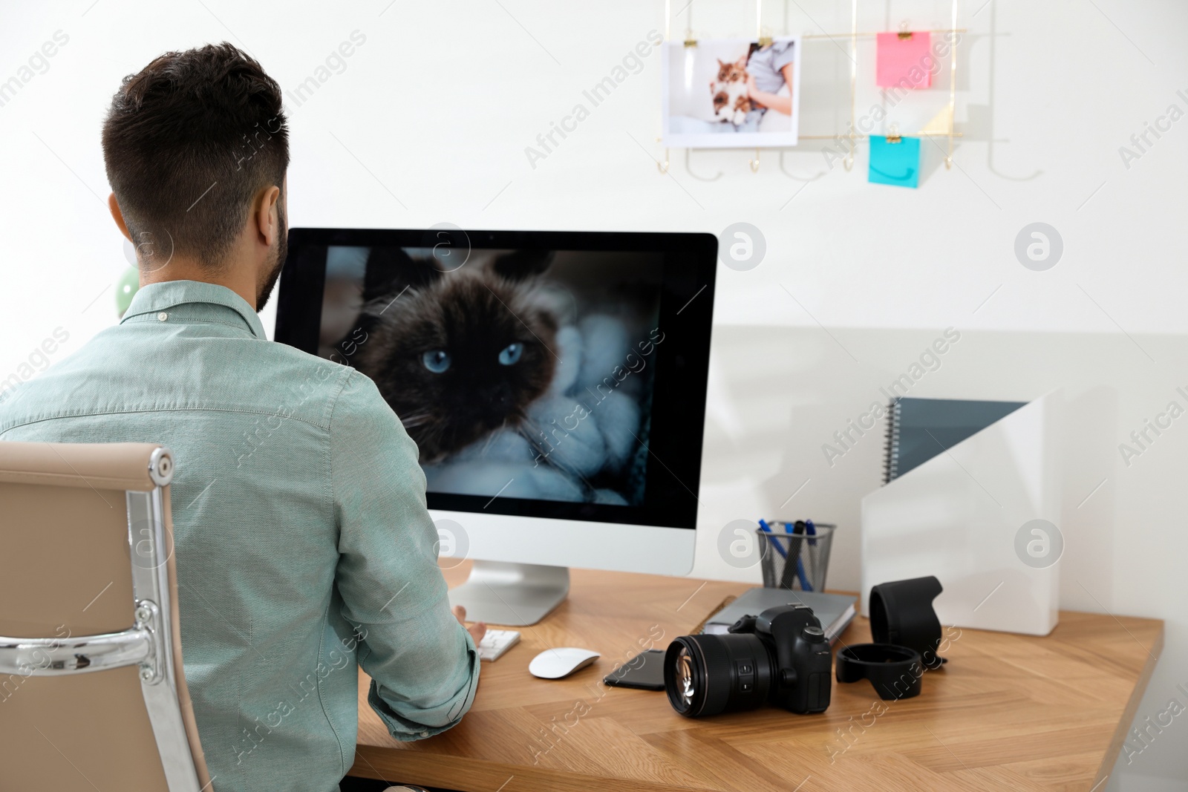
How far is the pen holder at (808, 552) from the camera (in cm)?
136.8
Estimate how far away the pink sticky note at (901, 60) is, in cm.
142.1
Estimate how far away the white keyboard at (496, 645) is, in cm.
116.0
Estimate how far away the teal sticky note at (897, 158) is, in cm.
144.0
